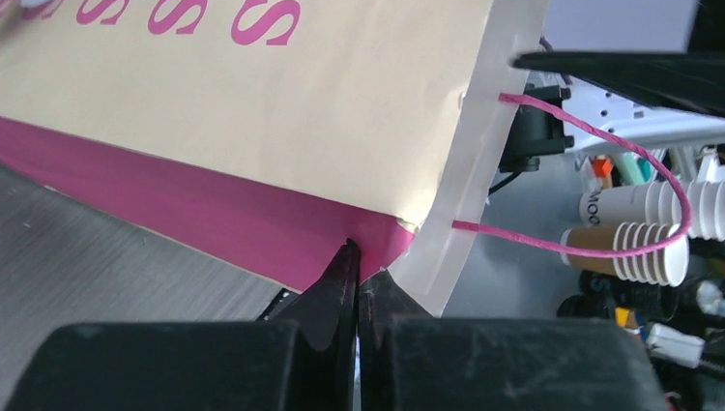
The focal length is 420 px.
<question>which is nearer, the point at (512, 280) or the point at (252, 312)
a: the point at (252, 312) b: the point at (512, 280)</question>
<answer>a</answer>
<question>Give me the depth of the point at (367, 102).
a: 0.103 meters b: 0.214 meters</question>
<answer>a</answer>
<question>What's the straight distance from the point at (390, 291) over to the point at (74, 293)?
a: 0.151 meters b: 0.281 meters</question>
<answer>b</answer>
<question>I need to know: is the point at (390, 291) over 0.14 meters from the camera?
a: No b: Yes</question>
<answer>a</answer>
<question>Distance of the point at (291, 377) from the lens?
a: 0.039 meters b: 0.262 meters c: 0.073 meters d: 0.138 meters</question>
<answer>a</answer>
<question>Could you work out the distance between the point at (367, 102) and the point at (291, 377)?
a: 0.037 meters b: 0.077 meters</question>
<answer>b</answer>
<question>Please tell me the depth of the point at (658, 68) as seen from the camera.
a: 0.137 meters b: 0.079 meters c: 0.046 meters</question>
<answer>a</answer>
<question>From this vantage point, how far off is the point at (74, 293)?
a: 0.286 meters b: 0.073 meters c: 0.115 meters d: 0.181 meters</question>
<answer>a</answer>
